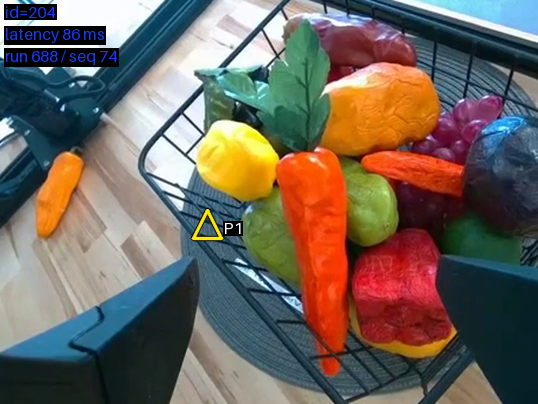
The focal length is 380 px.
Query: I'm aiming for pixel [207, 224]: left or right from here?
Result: Left.
